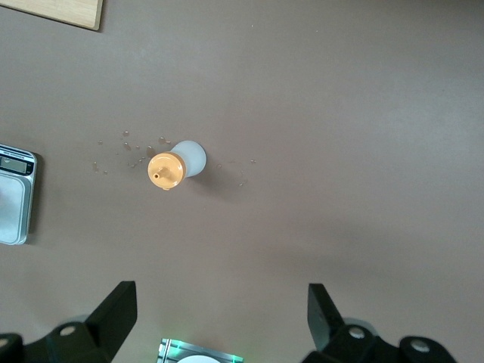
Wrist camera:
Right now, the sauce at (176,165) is 29cm from the gripper tips.
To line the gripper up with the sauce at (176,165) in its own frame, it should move 9cm to the left and 5cm up.
